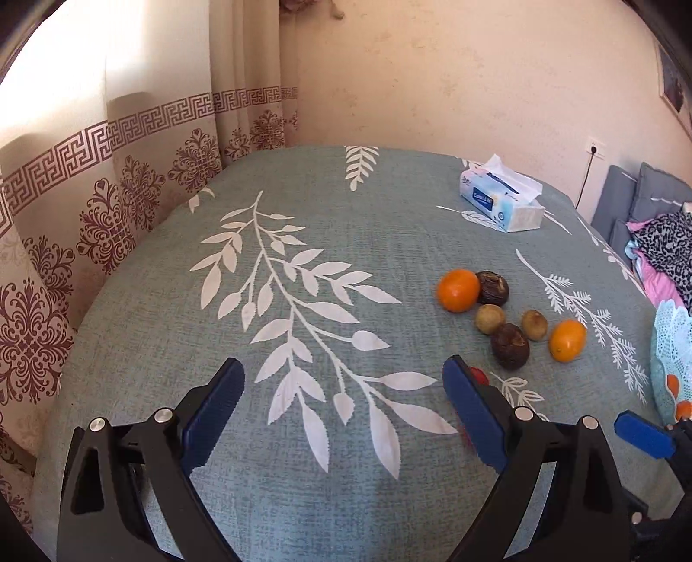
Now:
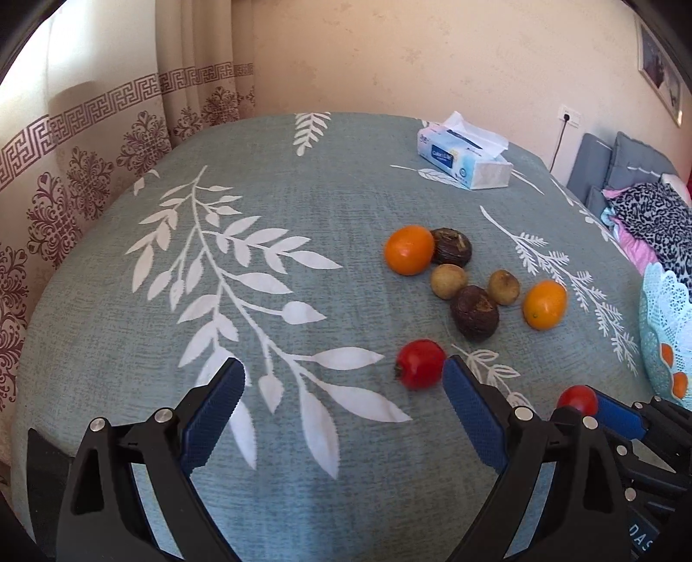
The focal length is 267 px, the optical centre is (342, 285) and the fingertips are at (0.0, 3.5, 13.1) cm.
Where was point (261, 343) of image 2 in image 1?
[334, 365]
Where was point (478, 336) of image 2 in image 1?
[512, 366]
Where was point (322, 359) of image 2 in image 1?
[387, 380]
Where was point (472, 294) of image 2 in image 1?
[509, 331]
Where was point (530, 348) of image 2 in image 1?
[553, 377]
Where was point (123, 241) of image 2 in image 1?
[186, 257]
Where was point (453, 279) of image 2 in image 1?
[494, 317]
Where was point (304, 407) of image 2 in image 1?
[373, 420]
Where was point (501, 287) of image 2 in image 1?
[532, 324]
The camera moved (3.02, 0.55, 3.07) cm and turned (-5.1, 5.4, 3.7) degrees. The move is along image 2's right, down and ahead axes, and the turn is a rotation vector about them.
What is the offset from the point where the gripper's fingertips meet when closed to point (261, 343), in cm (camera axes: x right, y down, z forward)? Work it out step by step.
Match in image 1: (334, 365)
Lens distortion: too large to triangulate
Depth: about 15.8 cm
Right of the camera: about -5.1 cm
Down from the camera: about 3.6 cm
From the fingertips = (right, down, depth) - fingertips = (-5.1, 3.6, 15.8) - (0.0, 3.5, 13.1) = (-5.1, 0.1, 2.7) cm
Between the fingers? no
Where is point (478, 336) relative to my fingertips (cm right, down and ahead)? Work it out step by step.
Match in image 1: (512, 366)
Lens distortion: too large to triangulate
Depth: about 15.4 cm
Right of the camera: about 8.8 cm
Down from the camera: about 3.3 cm
From the fingertips = (right, down, depth) - fingertips = (8.8, 3.3, 15.4) - (0.0, 3.5, 13.1) = (8.8, -0.2, 2.3) cm
Between the fingers? no
